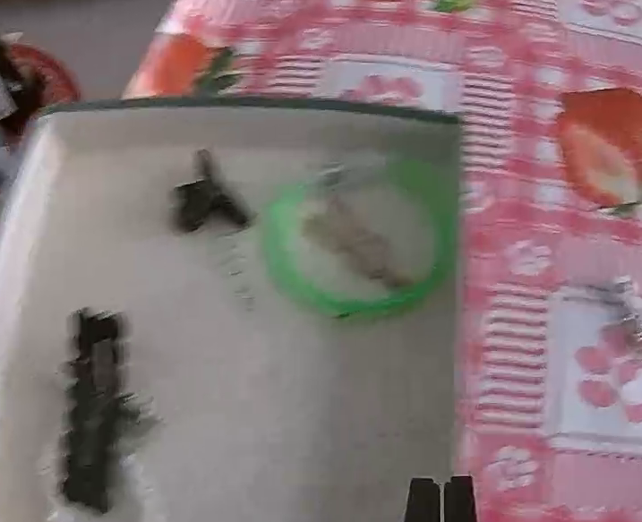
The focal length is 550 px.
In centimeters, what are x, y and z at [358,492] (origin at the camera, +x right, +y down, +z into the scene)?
(1.3, 9.0, 20.3)

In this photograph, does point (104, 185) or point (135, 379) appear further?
point (104, 185)

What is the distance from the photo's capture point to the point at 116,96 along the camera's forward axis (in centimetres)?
100.8

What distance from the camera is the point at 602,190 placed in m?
0.250

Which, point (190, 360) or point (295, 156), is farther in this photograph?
point (295, 156)

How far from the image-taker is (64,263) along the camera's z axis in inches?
9.95

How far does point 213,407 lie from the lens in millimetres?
221

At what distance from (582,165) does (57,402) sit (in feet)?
0.908

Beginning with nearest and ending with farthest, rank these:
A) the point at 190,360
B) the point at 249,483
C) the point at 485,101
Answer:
the point at 249,483
the point at 190,360
the point at 485,101

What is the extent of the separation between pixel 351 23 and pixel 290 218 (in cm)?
14.0

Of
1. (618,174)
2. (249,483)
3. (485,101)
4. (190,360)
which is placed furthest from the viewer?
(485,101)

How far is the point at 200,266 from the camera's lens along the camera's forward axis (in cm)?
24.5

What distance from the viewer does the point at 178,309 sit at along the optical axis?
0.238 meters

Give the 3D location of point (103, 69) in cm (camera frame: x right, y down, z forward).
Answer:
(-46.4, -40.4, 104.4)

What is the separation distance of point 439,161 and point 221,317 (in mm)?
119

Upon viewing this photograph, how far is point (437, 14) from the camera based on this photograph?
1.010 ft

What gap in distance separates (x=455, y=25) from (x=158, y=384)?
0.826 feet

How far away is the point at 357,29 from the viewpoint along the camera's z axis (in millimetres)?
308

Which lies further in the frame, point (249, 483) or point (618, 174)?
point (618, 174)

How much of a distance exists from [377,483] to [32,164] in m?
0.223

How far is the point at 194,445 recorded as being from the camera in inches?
8.47

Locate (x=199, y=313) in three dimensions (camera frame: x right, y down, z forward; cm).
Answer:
(-5.3, 2.1, 23.7)
